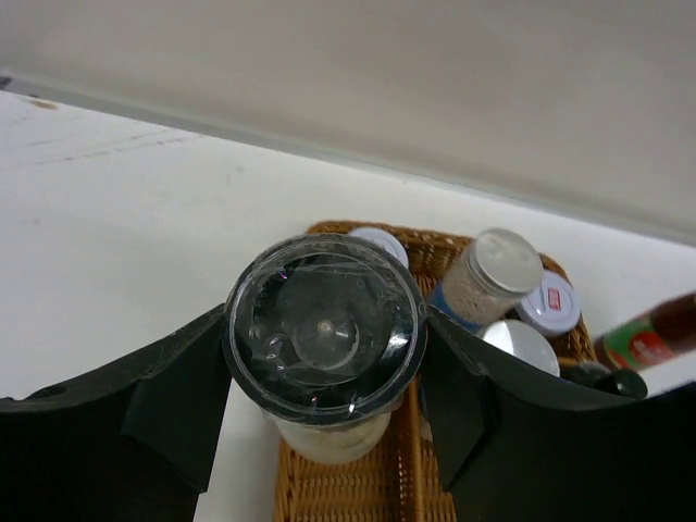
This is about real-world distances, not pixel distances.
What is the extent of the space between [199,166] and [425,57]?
28.8 centimetres

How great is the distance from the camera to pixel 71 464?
6.0 centimetres

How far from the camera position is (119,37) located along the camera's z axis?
0.47 meters

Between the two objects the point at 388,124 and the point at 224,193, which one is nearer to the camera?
the point at 224,193

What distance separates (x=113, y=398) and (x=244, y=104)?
0.53 m

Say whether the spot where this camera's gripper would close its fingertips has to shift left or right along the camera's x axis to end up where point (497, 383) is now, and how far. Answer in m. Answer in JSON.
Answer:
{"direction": "right", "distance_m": 0.033}

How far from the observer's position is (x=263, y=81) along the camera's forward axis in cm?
50.4

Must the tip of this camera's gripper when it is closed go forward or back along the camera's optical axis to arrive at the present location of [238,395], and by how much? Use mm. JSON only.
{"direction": "forward", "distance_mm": 230}

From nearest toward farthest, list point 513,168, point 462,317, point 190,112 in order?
point 462,317 → point 190,112 → point 513,168

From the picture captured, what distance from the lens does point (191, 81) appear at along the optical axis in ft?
1.68

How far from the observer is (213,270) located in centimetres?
44.0

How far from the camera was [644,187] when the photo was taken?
58.8 centimetres

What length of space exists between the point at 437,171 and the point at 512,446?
577 mm

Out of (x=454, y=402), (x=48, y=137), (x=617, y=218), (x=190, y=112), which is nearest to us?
(x=454, y=402)

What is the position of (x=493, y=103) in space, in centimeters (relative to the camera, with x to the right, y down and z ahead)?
(18.3, -19.5, 50.2)

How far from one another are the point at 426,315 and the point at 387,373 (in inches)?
0.84

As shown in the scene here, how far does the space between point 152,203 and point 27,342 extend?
0.18 metres

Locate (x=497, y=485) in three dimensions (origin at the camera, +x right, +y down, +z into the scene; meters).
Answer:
(0.027, 0.038, 0.072)

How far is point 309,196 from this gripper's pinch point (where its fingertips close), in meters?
0.39

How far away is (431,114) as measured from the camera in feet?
1.72

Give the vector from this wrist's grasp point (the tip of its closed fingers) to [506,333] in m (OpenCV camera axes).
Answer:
(0.117, 0.028, 0.136)

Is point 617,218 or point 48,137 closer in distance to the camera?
point 48,137

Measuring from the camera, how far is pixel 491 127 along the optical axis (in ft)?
1.75

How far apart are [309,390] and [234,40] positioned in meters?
0.46

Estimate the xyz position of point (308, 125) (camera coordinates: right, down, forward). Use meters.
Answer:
(-0.042, -0.186, 0.556)

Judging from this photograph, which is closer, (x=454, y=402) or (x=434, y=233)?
(x=454, y=402)

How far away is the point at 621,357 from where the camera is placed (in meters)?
0.46
